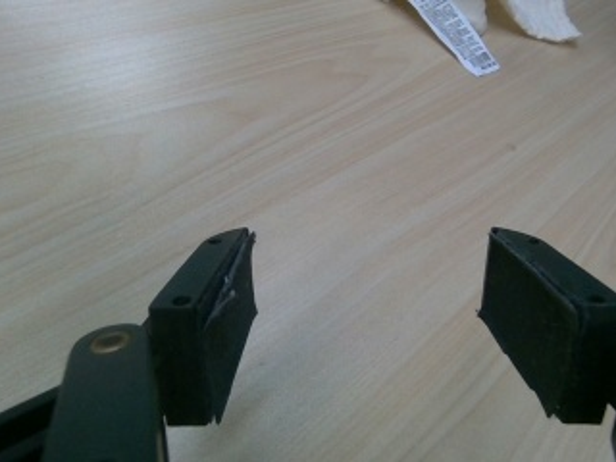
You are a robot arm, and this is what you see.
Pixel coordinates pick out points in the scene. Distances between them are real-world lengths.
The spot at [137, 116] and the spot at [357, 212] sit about 112 millimetres from each other.
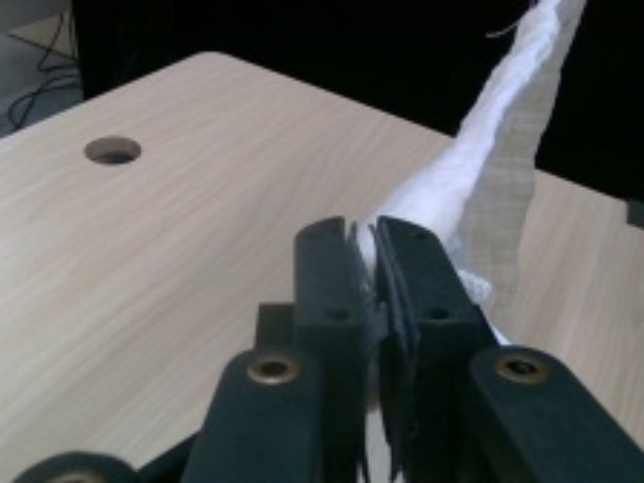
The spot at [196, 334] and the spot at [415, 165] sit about 297 millimetres from each other.
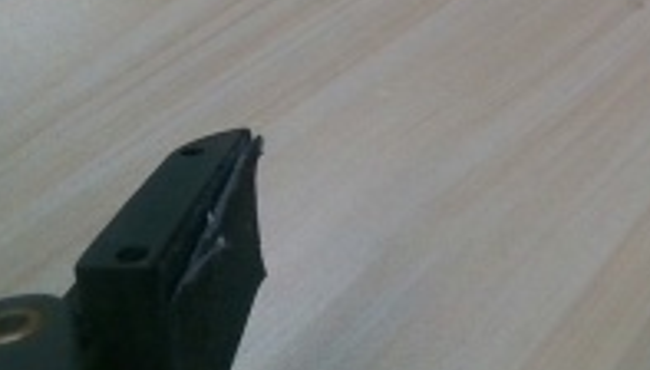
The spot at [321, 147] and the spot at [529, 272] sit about 59 millimetres from each other.
